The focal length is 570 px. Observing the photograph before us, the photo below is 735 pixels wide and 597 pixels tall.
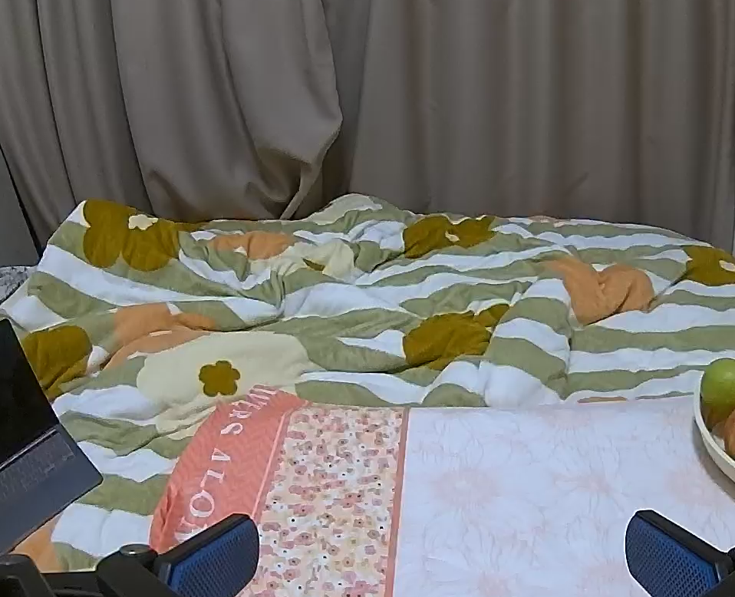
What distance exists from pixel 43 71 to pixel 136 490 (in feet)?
4.35

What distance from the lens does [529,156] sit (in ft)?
4.95

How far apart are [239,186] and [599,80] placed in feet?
3.29

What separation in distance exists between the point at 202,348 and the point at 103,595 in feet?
2.87

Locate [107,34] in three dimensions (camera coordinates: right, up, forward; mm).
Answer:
(-736, 757, 1366)

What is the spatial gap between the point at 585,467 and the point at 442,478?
0.12 meters

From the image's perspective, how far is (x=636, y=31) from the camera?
1.31 metres

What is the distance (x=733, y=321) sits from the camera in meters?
0.93

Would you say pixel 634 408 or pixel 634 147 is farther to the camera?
pixel 634 147

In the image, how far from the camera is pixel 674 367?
0.84 metres

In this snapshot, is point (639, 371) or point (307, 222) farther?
point (307, 222)

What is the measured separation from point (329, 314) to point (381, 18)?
2.636ft

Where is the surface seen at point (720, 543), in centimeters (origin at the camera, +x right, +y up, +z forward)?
(26.4, -17.8, 34.2)

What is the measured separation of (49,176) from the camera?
1537mm

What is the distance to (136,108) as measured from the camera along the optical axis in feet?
4.64

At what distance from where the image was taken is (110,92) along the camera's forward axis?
143.2 centimetres

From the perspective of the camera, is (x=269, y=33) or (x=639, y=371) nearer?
(x=639, y=371)

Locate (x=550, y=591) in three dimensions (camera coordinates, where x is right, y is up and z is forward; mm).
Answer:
(120, -195, 334)

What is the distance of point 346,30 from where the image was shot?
1.38 meters

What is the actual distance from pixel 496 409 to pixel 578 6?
1249mm

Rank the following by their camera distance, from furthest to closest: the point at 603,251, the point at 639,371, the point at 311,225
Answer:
1. the point at 311,225
2. the point at 603,251
3. the point at 639,371

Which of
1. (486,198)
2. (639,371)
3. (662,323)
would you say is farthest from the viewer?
(486,198)

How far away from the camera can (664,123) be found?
1422 millimetres
